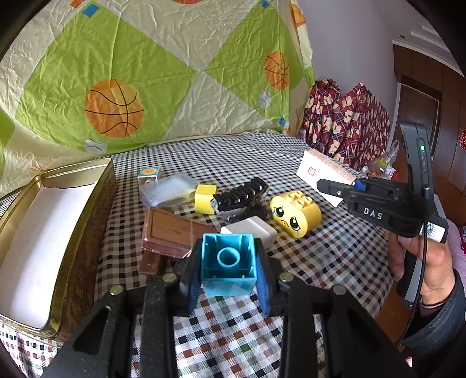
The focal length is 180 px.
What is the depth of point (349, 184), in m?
0.177
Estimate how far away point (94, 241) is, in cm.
14.7
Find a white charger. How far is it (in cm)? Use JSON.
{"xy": [253, 225], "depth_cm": 18.1}
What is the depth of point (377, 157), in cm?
100.7
